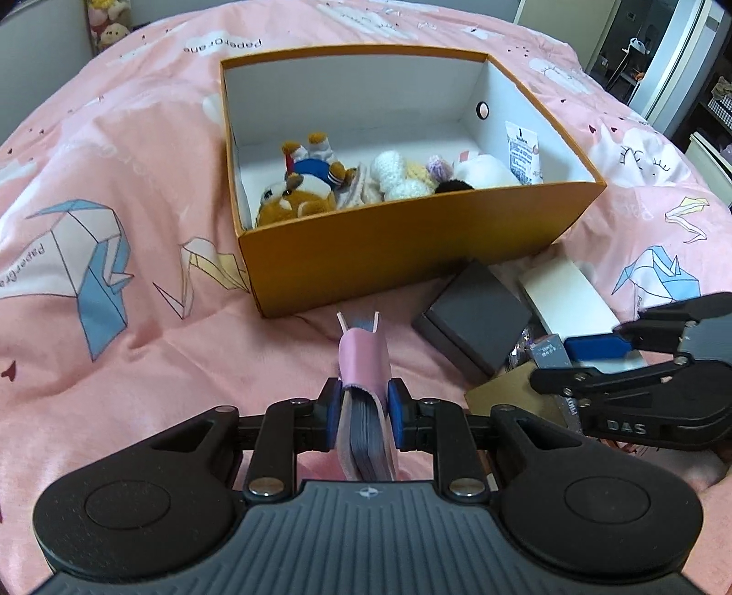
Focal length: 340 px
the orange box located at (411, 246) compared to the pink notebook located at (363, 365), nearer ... pink notebook
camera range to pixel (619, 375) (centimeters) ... 14
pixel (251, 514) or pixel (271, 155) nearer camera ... pixel (251, 514)
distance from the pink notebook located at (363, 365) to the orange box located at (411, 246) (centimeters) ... 11
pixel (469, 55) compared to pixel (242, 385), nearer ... pixel (242, 385)
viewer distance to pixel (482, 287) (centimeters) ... 26
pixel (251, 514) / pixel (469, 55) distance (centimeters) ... 43
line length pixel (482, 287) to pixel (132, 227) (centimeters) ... 27
